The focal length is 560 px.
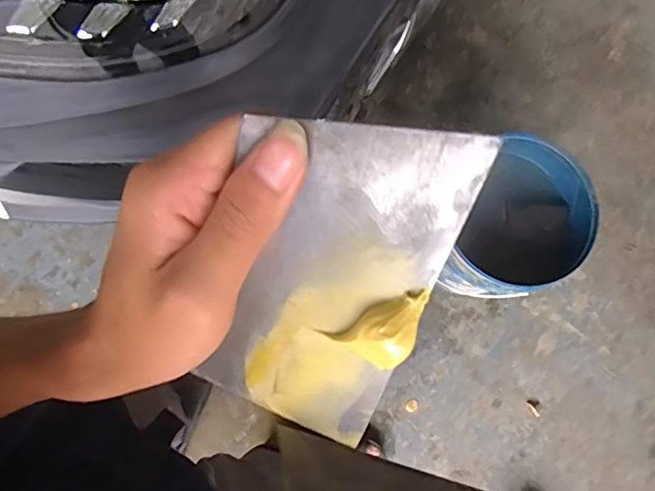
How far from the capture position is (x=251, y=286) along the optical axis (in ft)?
0.661

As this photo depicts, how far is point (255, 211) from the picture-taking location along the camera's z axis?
172 millimetres

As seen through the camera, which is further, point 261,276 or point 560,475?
point 560,475

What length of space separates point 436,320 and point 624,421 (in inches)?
20.91

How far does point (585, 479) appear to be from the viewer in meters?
1.395

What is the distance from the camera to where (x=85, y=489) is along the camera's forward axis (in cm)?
41.1

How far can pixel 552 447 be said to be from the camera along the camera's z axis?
1.390 meters

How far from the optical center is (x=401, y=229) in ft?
0.582

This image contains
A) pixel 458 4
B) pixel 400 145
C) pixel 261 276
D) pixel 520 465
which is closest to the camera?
pixel 400 145

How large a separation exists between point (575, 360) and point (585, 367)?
2.8 centimetres

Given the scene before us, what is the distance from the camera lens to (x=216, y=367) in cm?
22.3

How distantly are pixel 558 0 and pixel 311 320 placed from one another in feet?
5.530

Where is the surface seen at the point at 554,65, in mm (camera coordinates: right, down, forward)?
(621, -494, 1552)

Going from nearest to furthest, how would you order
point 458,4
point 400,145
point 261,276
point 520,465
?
point 400,145
point 261,276
point 520,465
point 458,4

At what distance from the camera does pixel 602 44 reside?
156.9 centimetres

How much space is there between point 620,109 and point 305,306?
163.0 cm

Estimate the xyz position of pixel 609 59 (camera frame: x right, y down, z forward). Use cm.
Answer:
(77.0, -50.9, 156.1)

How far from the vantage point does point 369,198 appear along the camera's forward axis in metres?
0.175

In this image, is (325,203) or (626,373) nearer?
(325,203)

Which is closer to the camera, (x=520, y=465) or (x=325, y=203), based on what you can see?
(x=325, y=203)

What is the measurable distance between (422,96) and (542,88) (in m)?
0.337

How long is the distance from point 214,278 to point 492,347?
1.354 metres

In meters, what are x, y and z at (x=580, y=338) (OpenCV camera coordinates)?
(0.648, 0.239, 1.460)
